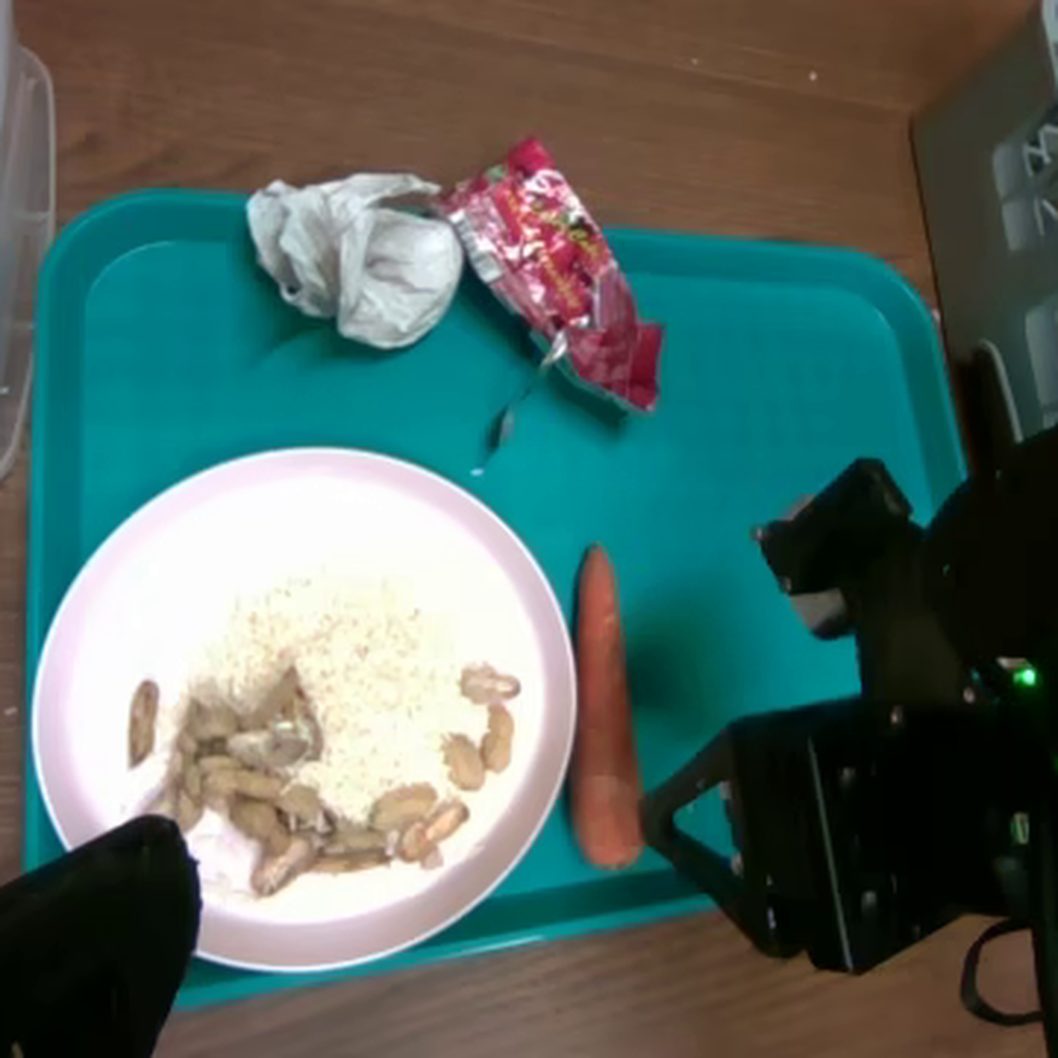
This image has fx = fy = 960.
With the gripper camera view in mind, would the white tissue be narrower than 20 cm?
=> yes
Compared with the plate @ (292, 512), is the white tissue down or up in the picture?
=> up
Which direction, right or left, would a robot push the teal tray @ (189, 377) to get it to the white tissue?
=> right
